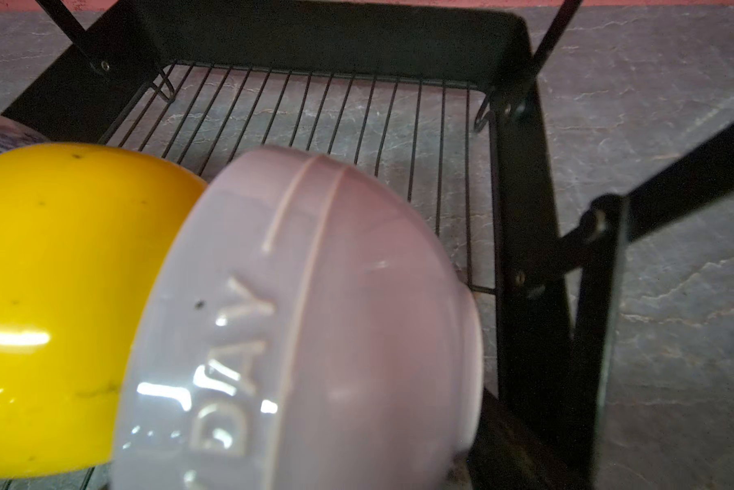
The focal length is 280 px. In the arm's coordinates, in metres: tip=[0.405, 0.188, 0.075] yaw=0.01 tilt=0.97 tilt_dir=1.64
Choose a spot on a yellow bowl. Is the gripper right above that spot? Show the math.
Yellow bowl: at (68, 217)
Where the gripper would land: (347, 396)
Gap right in the image ~ -0.065 m
Gap up in the image ~ 0.040 m
Image right, in the arm's axes = (cos(yaw), sin(yaw)) = (cos(0.01), sin(0.01)) = (1.000, 0.010)
Image up, in the arm's axes = (-sin(yaw), cos(yaw)) = (-0.010, 1.000)
Move = gap right * image right + gap up * image up = -0.065 * (1.000, 0.010) + 0.040 * (-0.010, 1.000) = (-0.065, 0.039) m
Goal = tip + move = (0.405, 0.188) + (-0.065, 0.039) = (0.340, 0.227) m
Distance to move = sqrt((-0.065)**2 + 0.039**2) = 0.076 m
Lined up (within 0.02 m)? 0.076 >= 0.02, so no
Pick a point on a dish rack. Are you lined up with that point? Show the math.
Dish rack: at (185, 80)
Where the gripper would land: (347, 396)
Gap right in the image ~ -0.141 m
Gap up in the image ~ 0.239 m
Image right, in the arm's axes = (cos(yaw), sin(yaw)) = (cos(0.01), sin(0.01)) = (1.000, 0.010)
Image up, in the arm's axes = (-sin(yaw), cos(yaw)) = (-0.010, 1.000)
Move = gap right * image right + gap up * image up = -0.141 * (1.000, 0.010) + 0.239 * (-0.010, 1.000) = (-0.143, 0.238) m
Goal = tip + move = (0.405, 0.188) + (-0.143, 0.238) = (0.262, 0.426) m
Distance to move = sqrt((-0.143)**2 + 0.238**2) = 0.278 m
Lined up (within 0.02 m)? 0.278 >= 0.02, so no
